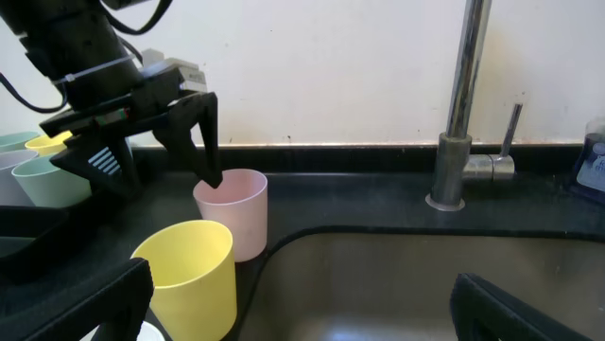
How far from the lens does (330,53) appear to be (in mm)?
435

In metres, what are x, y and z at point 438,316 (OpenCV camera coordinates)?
(0.138, 0.144, 0.309)

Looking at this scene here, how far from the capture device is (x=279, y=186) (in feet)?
1.556

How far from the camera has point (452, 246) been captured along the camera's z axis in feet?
1.166

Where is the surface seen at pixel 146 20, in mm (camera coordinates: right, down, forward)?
(-225, -222, 446)

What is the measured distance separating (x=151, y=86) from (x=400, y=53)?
0.333m

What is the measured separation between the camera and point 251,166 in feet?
1.670

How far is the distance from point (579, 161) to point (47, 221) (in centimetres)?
69.2

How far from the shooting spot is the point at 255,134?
0.500m

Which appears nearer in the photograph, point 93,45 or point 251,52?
point 93,45

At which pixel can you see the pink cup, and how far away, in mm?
(236, 213), 299 mm

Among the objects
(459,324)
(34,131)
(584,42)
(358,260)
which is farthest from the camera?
(34,131)

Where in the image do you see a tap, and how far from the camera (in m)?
[464,104], 0.340 m

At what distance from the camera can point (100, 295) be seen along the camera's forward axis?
7.4 cm

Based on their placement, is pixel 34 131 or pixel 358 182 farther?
pixel 34 131

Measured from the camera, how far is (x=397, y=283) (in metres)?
0.347

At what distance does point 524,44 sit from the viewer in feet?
1.341

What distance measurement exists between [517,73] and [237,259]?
1.448ft

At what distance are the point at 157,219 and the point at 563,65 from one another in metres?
0.587
